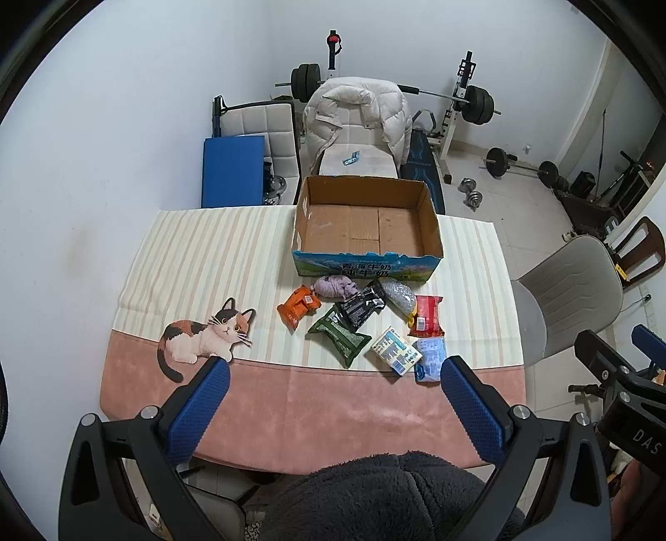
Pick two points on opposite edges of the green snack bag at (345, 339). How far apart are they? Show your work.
True span ≈ 10.8 cm
Edges: (320, 318), (359, 352)
Apparent span = √((359 - 320)² + (352 - 318)²) = 52 px
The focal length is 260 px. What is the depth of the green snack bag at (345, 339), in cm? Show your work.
Distance = focal length · true span / apparent span = 260 · 10.8 / 52 = 54.0 cm
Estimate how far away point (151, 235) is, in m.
0.691
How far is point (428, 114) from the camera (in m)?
1.701
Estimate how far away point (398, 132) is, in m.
1.193
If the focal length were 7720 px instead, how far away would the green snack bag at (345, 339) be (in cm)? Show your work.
Distance = focal length · true span / apparent span = 7720 · 10.8 / 52 = 1603.4 cm
